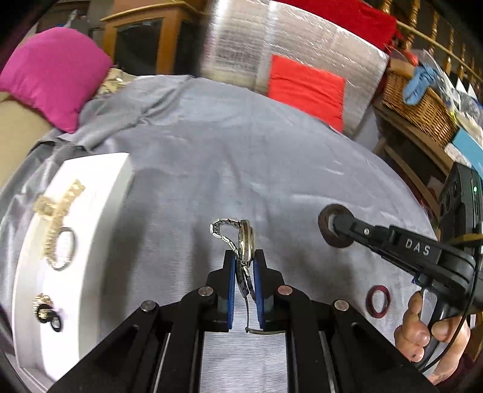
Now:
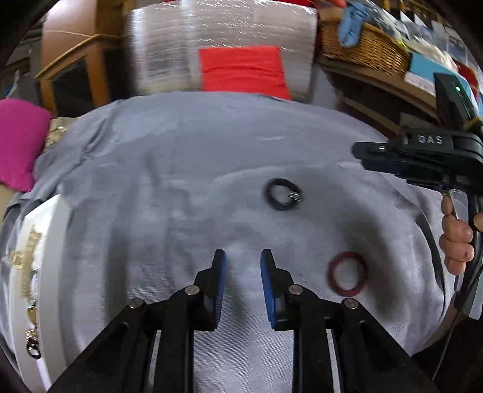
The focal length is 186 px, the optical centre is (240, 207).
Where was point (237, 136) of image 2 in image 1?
[304, 158]
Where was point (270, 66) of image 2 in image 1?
[333, 94]
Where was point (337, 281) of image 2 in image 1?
[371, 306]
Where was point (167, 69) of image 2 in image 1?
[237, 62]
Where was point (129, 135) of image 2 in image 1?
[195, 115]
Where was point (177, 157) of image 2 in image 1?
[252, 159]
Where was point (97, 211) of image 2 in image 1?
[167, 186]
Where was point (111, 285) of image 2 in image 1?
[187, 274]
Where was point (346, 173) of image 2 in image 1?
[386, 222]
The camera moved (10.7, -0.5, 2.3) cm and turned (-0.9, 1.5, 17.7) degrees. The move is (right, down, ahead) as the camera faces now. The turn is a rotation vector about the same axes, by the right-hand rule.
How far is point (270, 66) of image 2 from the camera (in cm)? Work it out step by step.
Same point in image 1: (333, 94)
Lens distortion: too large to triangulate
Depth by eye ~ 68.7 cm
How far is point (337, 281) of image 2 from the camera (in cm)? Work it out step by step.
Same point in image 1: (371, 306)
Lens distortion: too large to triangulate
Depth by eye ~ 16.8 cm
